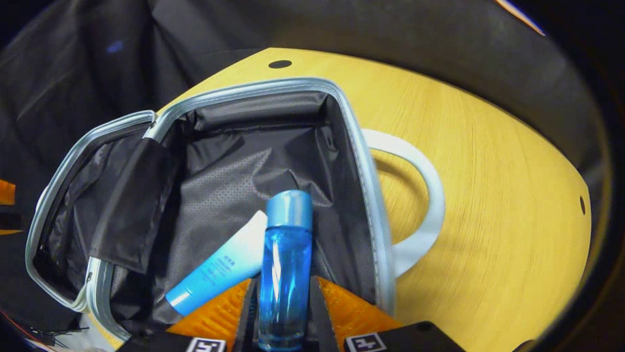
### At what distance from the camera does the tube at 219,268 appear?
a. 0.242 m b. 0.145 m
b. 0.145 m

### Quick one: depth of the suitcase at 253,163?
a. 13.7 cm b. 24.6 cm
b. 24.6 cm

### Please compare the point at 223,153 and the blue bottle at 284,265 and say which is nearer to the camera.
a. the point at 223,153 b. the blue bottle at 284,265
b. the blue bottle at 284,265

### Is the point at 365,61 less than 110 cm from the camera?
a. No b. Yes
b. Yes

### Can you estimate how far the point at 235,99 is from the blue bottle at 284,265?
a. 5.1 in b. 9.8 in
b. 9.8 in

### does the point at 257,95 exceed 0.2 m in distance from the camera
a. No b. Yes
b. Yes

